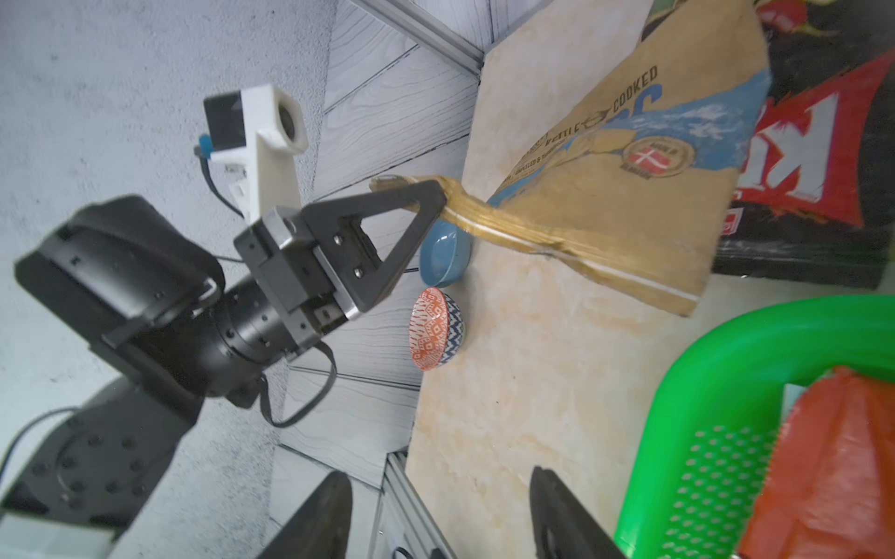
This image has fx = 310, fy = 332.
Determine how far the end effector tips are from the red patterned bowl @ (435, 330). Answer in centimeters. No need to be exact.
Looks like 38 centimeters.
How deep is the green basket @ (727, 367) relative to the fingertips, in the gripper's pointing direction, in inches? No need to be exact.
Approximately 2 inches.
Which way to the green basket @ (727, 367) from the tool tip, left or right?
Should be right.
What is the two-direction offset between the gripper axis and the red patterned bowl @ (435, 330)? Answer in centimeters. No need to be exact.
You'd move 1 centimeter to the left and 16 centimeters down.
